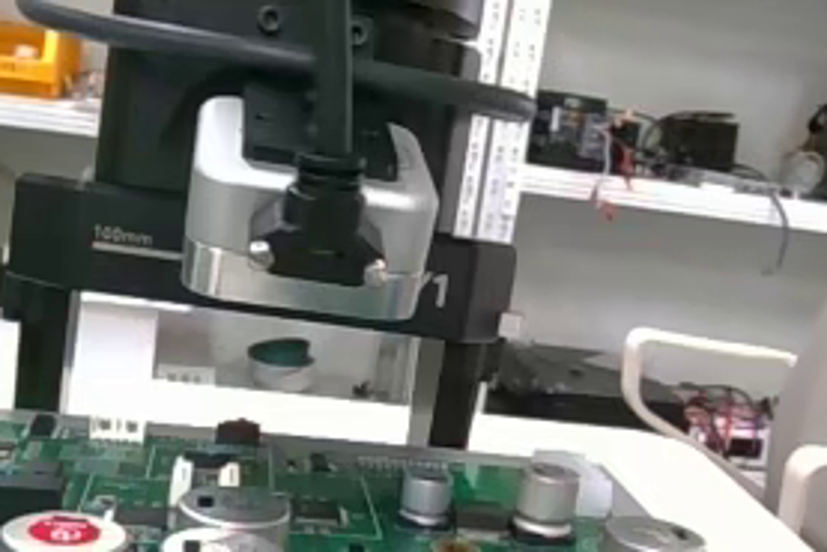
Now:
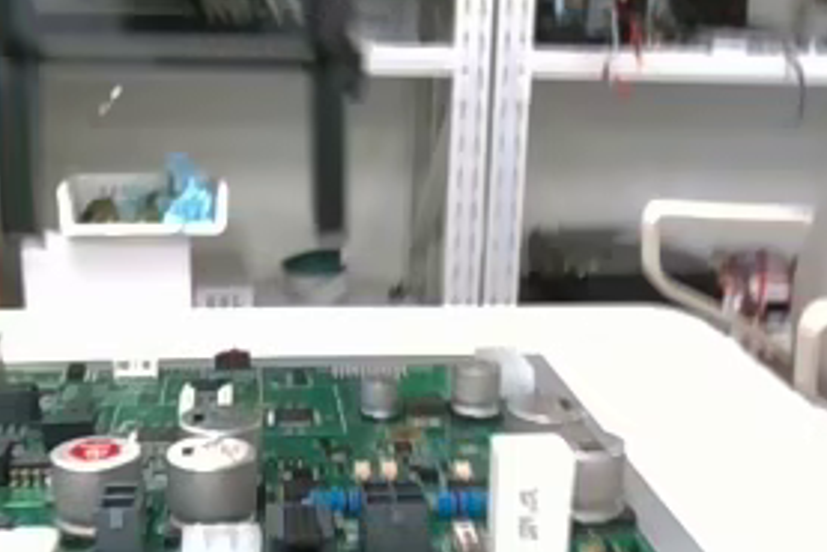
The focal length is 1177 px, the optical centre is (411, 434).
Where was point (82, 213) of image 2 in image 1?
hidden
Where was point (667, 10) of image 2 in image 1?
[658, 142]
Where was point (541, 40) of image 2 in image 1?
[533, 157]
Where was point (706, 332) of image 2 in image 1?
[702, 463]
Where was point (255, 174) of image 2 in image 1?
hidden
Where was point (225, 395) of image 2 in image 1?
[230, 475]
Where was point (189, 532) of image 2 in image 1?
out of view
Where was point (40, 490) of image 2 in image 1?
out of view
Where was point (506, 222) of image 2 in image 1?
hidden
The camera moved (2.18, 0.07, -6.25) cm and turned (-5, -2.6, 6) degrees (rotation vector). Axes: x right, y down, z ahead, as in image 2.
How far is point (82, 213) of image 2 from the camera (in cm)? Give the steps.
Same point in image 1: hidden, so can't triangulate
Depth: about 251.5 cm
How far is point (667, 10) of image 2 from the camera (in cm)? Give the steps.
Same point in image 1: (658, 142)
Lens distortion: small
Without the rotation = (658, 142) rotated by (5, 2.6, -6) degrees = (683, -2)
Parallax in x = 683 - 667 = 16 px
Pixels from centre = 683 - 411 = 272 px
Depth = (focal length * move right - pixels from centre * move ahead) / parallax = (1177 * 2.18 - 272 * (-6.25)) / 16 = (2565.86 - (-1700)) / 16 = 4265.86 / 16 = 266.6 cm
